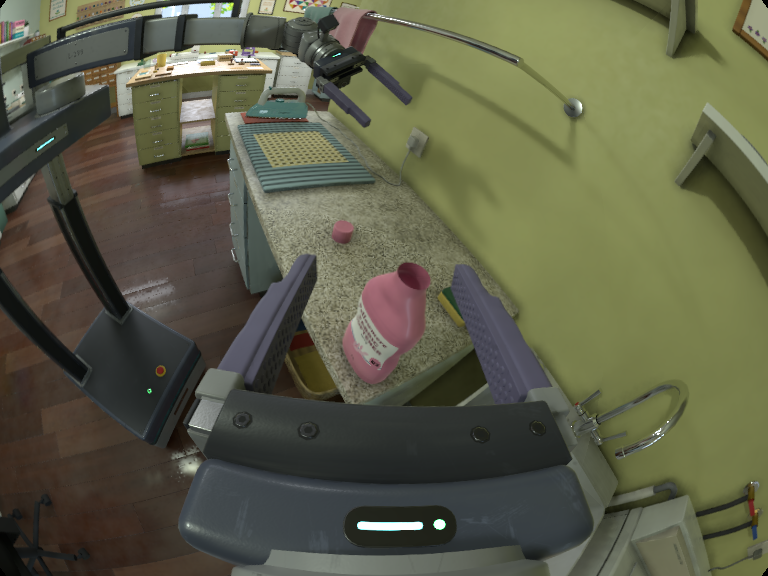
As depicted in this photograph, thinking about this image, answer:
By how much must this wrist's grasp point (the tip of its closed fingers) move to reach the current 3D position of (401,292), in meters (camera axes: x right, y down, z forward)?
(0.020, 0.015, 0.175)

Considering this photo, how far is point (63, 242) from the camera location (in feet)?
3.74

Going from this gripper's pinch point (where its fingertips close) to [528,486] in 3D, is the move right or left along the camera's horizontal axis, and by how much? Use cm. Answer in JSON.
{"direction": "right", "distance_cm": 2.7}

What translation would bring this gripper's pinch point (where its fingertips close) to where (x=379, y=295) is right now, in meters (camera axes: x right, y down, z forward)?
(-0.007, 0.019, 0.207)

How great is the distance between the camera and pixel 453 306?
0.64 m

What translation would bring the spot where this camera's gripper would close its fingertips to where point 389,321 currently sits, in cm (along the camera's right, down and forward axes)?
(0.6, 5.3, 19.7)

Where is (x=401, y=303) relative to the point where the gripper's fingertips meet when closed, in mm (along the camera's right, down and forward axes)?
(20, 28, 179)

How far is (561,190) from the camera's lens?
1.872 feet

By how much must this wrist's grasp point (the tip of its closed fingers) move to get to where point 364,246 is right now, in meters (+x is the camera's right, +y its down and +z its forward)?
(-0.050, -0.094, 0.543)

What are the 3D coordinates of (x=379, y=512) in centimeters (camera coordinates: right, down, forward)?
(-0.1, 3.8, 3.8)

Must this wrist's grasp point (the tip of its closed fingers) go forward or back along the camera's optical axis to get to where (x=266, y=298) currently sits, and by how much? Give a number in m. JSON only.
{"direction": "back", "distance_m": 0.052}

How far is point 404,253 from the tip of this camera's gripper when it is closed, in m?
0.58

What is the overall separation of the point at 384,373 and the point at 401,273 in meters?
0.17

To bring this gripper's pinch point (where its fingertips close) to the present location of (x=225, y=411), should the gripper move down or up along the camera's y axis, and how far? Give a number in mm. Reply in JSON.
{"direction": "down", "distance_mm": 37}

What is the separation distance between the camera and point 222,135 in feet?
6.87

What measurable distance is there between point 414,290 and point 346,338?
0.20 meters

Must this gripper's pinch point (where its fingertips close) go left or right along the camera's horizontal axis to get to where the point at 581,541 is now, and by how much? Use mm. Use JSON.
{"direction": "right", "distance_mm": 37}

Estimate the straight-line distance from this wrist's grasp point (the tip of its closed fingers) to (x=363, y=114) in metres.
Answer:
0.32

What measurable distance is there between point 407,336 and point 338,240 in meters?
0.39

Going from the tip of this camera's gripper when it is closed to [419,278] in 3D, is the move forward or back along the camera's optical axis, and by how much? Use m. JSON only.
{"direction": "forward", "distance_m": 0.210}
